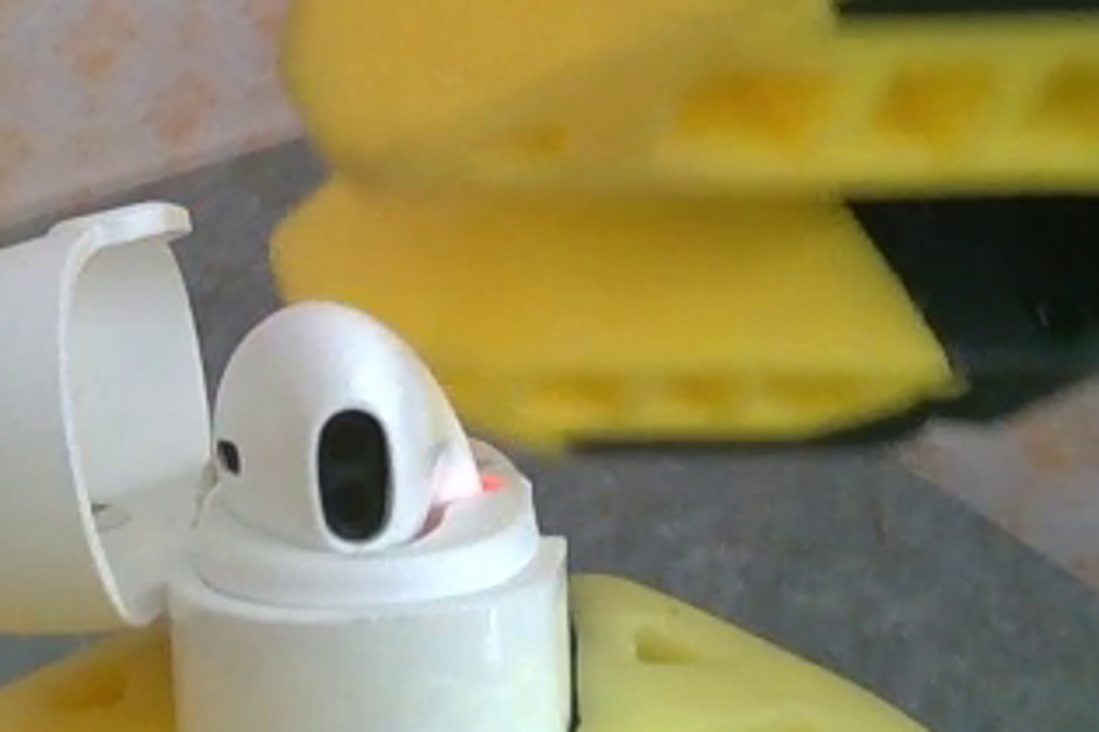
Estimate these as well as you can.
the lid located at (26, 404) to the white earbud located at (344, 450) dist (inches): 0.6
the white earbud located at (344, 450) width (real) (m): 0.012
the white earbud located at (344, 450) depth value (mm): 65
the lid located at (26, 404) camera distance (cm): 6.4
